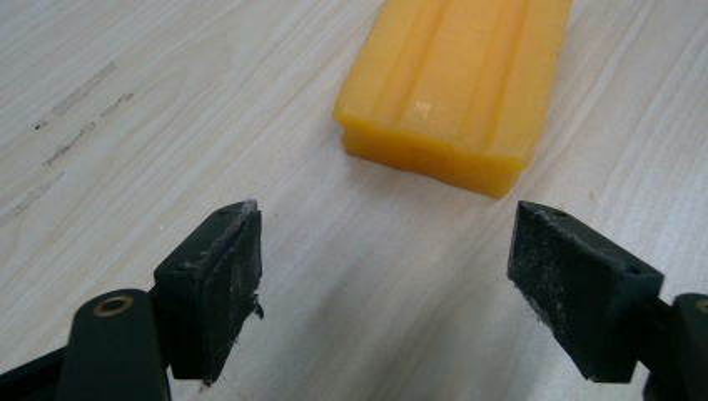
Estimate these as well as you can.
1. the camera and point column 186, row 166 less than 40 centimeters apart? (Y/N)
Y
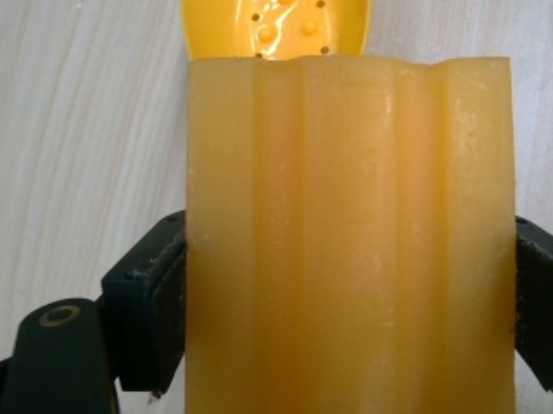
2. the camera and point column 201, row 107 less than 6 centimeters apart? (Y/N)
N
